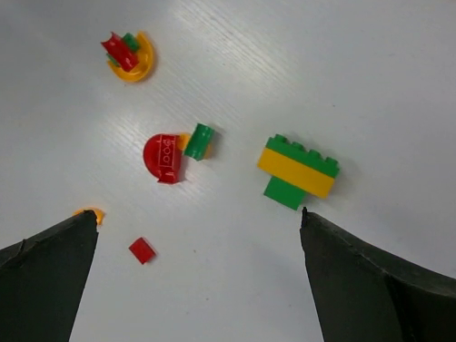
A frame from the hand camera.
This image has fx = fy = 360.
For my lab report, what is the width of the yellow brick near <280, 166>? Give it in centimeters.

about 1.9 cm

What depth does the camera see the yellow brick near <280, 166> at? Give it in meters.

about 0.303 m

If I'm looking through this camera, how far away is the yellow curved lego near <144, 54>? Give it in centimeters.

about 35.3 cm

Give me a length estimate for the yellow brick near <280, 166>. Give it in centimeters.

about 6.2 cm

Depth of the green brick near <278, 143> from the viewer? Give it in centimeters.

about 30.4 cm

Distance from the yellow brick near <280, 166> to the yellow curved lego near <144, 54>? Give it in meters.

about 0.174 m

